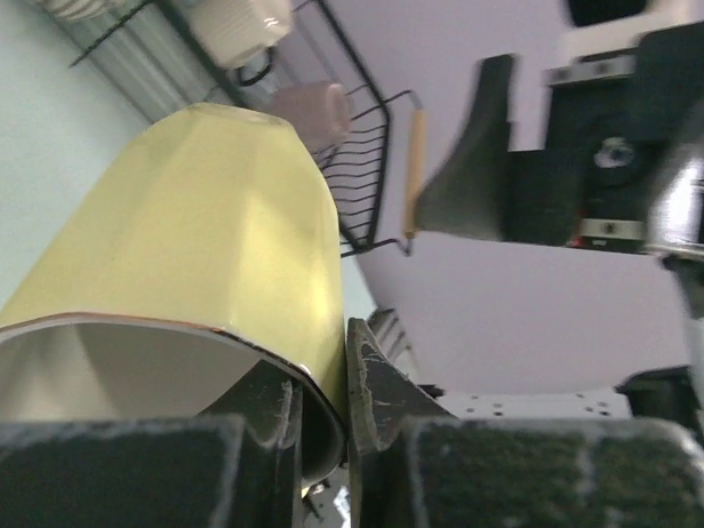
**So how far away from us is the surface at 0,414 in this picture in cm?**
Roughly 10.7cm

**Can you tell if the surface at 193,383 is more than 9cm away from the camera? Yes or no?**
Yes

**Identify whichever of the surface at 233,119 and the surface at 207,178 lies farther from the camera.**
The surface at 233,119

